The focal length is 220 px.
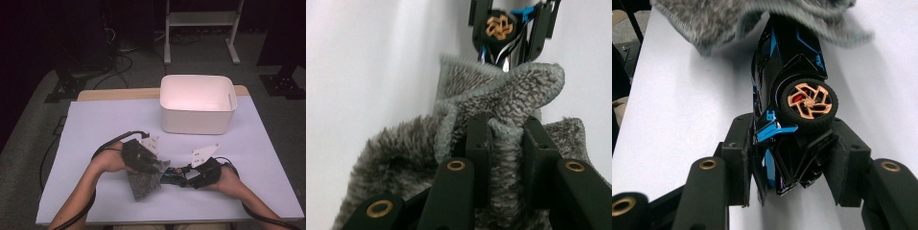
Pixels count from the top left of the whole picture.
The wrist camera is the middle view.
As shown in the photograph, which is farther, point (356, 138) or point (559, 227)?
point (356, 138)

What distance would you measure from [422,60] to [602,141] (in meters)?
0.175

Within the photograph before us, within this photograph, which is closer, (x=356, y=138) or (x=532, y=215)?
(x=532, y=215)

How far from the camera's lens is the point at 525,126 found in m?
0.092

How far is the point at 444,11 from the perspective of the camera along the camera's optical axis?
21.6cm

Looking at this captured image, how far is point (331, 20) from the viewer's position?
222 mm

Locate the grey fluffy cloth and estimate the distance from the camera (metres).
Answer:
[506, 90], 0.098 metres

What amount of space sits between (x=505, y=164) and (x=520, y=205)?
0.017 meters

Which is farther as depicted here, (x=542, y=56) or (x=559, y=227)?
(x=542, y=56)

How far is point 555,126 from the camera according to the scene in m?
0.108

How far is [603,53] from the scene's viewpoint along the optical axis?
193 millimetres

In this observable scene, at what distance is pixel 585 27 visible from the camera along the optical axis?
0.201 m

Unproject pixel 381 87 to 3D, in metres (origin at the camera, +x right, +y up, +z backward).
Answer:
(-0.068, 0.024, -0.202)

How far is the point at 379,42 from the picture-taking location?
213 millimetres

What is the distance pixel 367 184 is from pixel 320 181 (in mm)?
113

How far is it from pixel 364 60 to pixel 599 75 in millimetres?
217

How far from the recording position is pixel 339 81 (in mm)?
206

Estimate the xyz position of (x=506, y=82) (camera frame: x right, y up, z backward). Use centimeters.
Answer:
(2.2, 1.5, -10.0)
